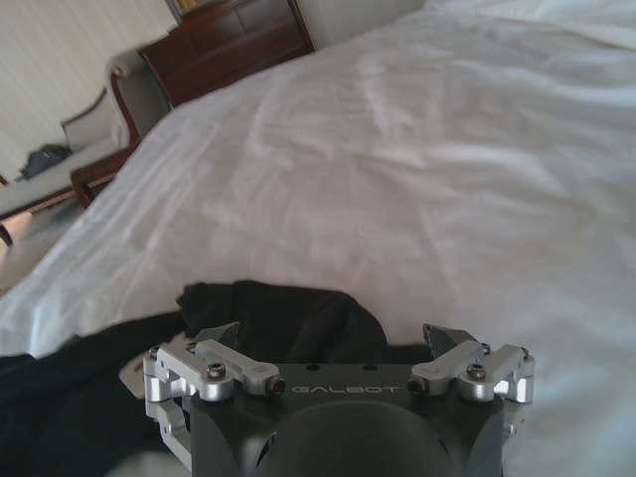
closer to camera (the spot at pixel 602,379 vs the black fabric @ 278,313): the spot at pixel 602,379
the spot at pixel 498,47/the spot at pixel 602,213 farther from lens: the spot at pixel 498,47
straight-line distance the spot at pixel 498,47 to the black fabric @ 278,313: 66.1 cm
the spot at pixel 286,19 depth estimate: 262.4 cm
range to the spot at pixel 102,325: 48.1 cm
farther item, the spot at pixel 450,164 vs the spot at pixel 21,389: the spot at pixel 450,164
Distance (the spot at pixel 21,389, the spot at pixel 450,164): 49.7 cm
d(the spot at pixel 602,379, the spot at pixel 286,19): 289.3 cm
